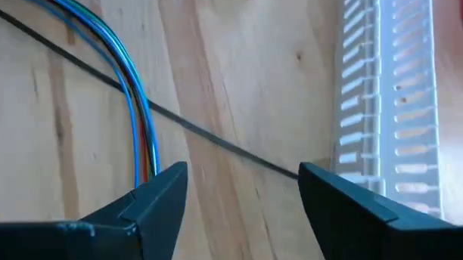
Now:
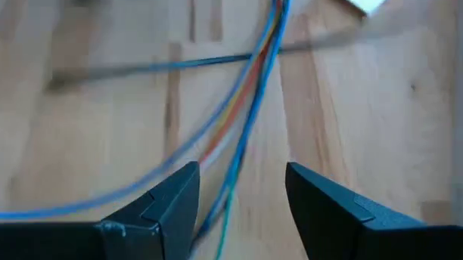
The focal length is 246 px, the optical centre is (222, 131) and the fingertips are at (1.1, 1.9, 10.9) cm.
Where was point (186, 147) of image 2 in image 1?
[81, 157]
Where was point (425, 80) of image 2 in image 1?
[308, 47]
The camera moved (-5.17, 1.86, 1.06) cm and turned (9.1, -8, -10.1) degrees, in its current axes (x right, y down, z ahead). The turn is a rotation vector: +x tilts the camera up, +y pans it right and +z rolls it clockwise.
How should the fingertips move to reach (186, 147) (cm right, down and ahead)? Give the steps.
Match in image 1: (81, 157)
Lens distortion: small
Corrected for the turn = (81, 157) rotated by (-9.1, 8, 10.1) degrees = (115, 173)
Shift in x = 115 − 186 = -71 px
Pixels from centre = 115 − 222 = -107 px
Depth = (focal length × move right − pixels from centre × move ahead) / shift = (246 × (-5.17) − (-107) × 1.06) / (-71) = (-1271.82 − (-113.42)) / (-71) = -1158.4 / (-71) = 16.3 cm
Right of the camera = (x − centre x) × depth / focal length = (186 − 222) × 16.3 / 246 = -2.4 cm
Down from the camera = (y − centre y) × depth / focal length = (147 − 131) × 16.3 / 246 = 1.1 cm
Offset = (right, down, depth) − fingertips = (-2.4, 1.1, 16.3) − (1.1, 1.9, 10.9) = (-3.5, -0.8, 5.4) cm
Between the fingers? no
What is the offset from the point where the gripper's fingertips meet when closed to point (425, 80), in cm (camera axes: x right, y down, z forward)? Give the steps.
Match in image 1: (308, 47)
Lens distortion: small
Corrected for the turn = (308, 47) rotated by (-9.1, 8, 10.1) degrees = (355, 104)
Shift in x = 355 − 425 = -70 px
Pixels from centre = 355 − 222 = 133 px
Depth = (focal length × move right − pixels from centre × move ahead) / shift = (246 × (-5.17) − 133 × 1.06) / (-70) = (-1271.82 − 140.98) / (-70) = -1412.8 / (-70) = 20.2 cm
Right of the camera ≈ 17.0 cm
Down from the camera ≈ -4.2 cm
Offset = (right, down, depth) − fingertips = (17.0, -4.2, 20.2) − (1.1, 1.9, 10.9) = (15.9, -6.1, 9.3) cm
Between the fingers? no
